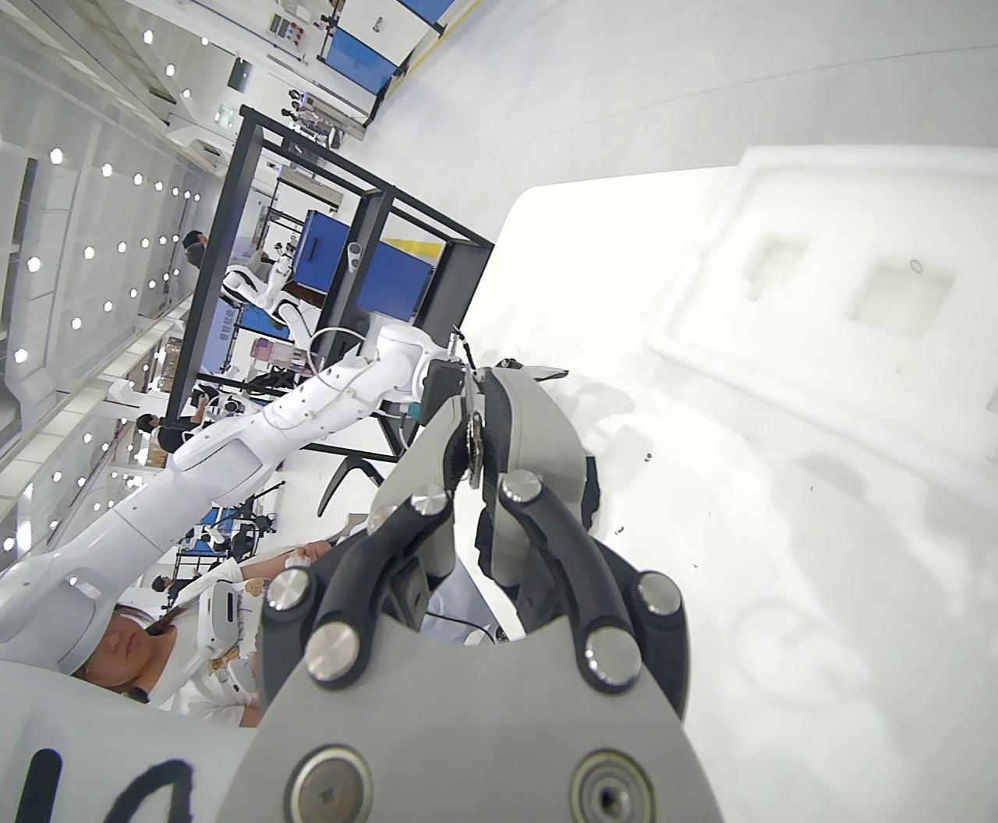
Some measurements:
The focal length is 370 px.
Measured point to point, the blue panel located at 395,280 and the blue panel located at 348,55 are 4728 millimetres apart.
